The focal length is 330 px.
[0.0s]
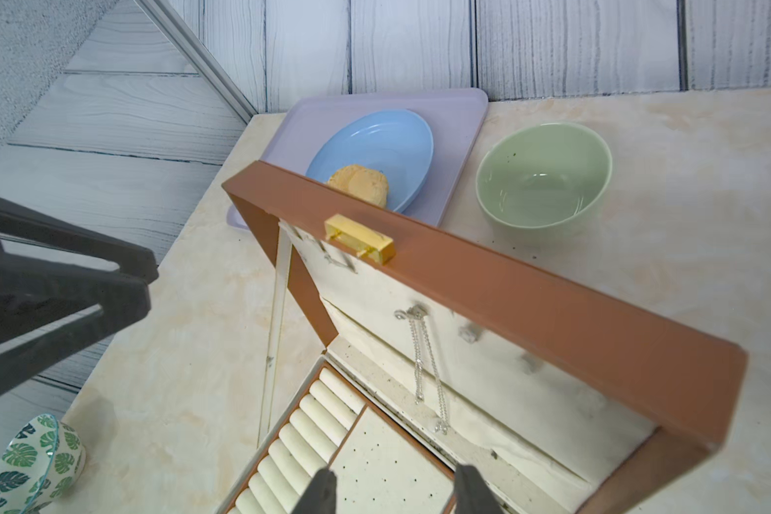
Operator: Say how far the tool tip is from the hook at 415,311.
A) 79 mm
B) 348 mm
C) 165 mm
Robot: A)
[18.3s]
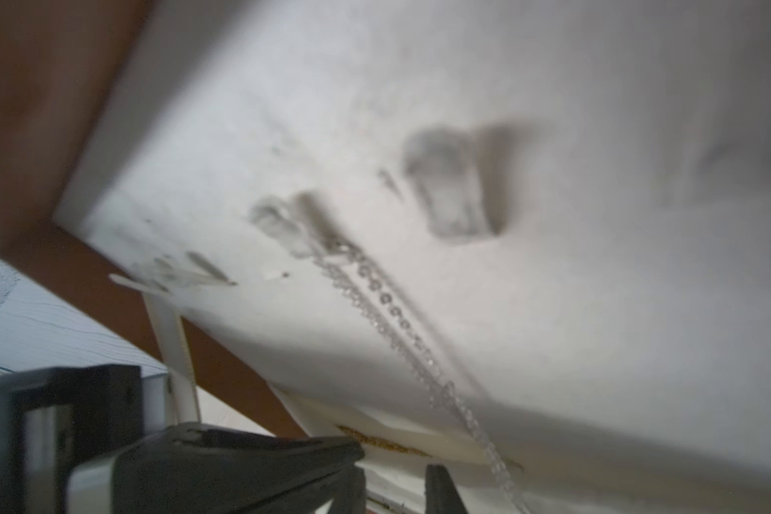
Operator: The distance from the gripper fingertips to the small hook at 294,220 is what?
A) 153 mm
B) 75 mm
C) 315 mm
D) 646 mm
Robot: B)
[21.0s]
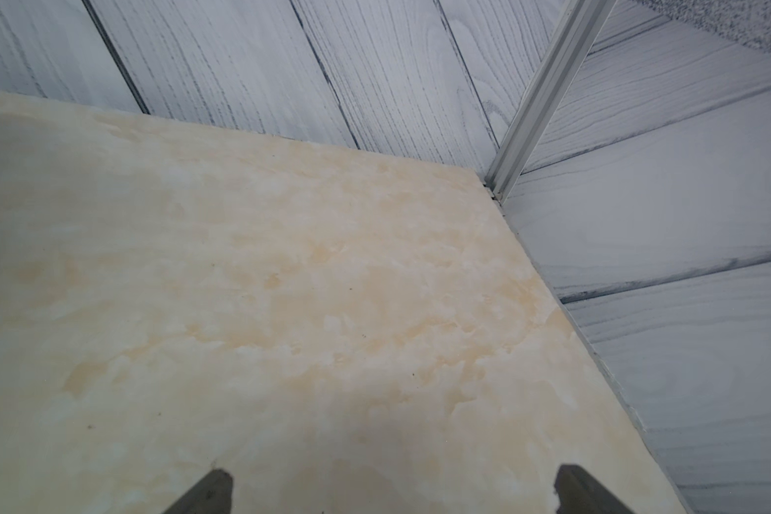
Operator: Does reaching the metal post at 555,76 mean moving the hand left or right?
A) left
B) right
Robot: B)
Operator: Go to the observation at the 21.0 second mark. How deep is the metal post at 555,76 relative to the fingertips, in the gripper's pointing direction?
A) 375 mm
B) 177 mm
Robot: A)
